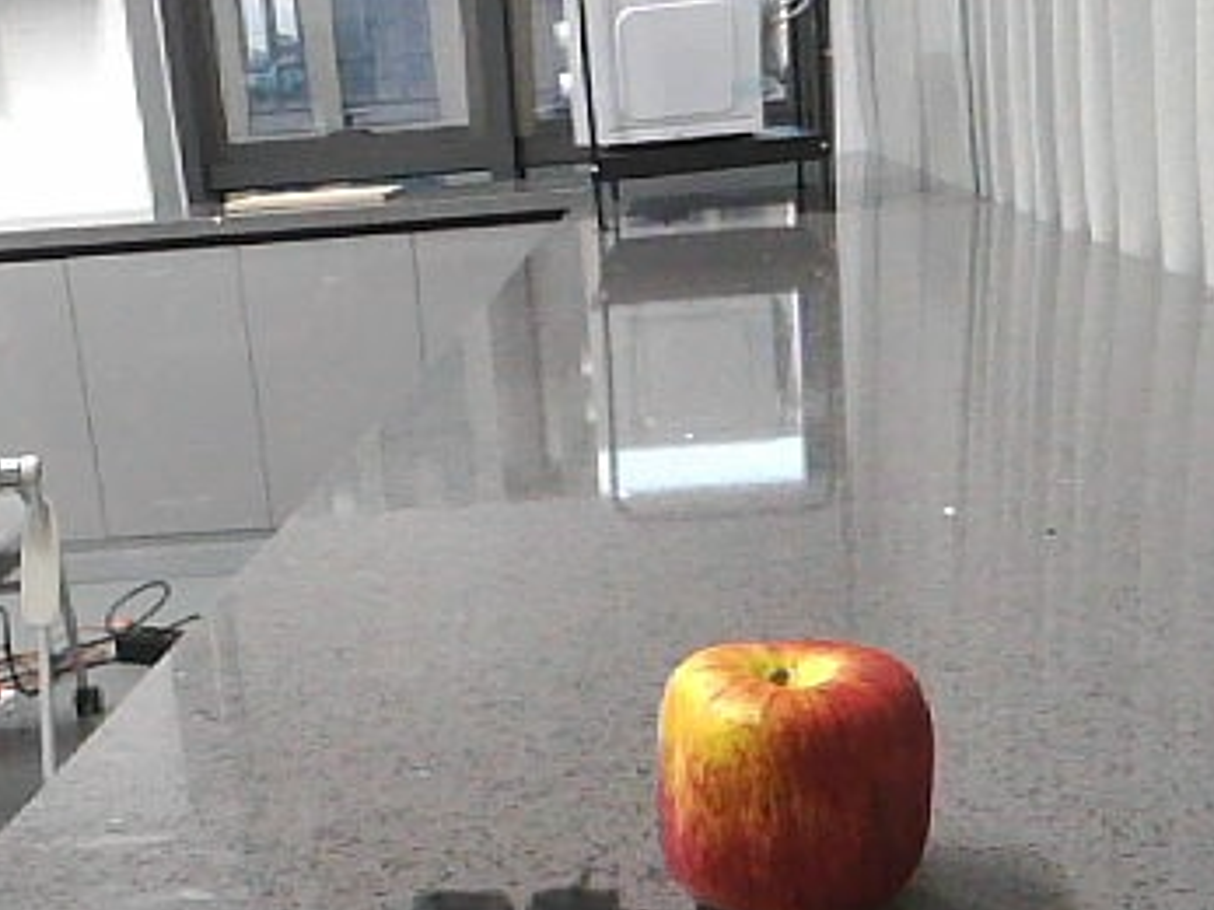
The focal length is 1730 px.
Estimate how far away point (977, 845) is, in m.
0.470
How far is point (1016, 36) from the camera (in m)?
2.201
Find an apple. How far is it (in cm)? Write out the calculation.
Location: (792, 743)
Edges: (659, 782), (928, 782)
Apparent span = 928 - 659 = 269 px
True span: about 6.4 cm
Distance from the camera = focal length * true span / apparent span = 1730 * 6.4 / 269 = 41.2 cm
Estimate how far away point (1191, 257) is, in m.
1.556
